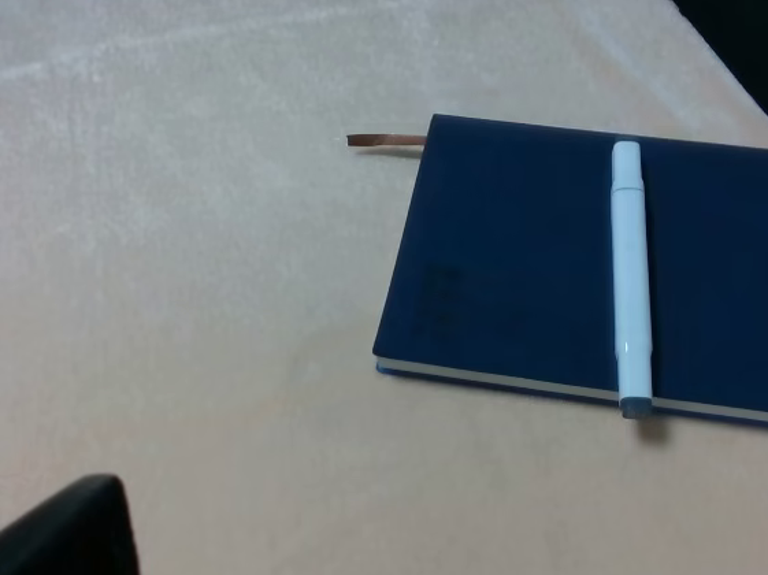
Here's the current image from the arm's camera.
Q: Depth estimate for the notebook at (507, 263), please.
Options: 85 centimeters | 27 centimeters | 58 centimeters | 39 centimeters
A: 39 centimeters
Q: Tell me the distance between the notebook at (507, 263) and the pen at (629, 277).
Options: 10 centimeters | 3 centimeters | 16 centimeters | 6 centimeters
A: 6 centimeters
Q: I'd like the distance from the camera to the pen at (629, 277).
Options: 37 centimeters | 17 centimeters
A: 37 centimeters
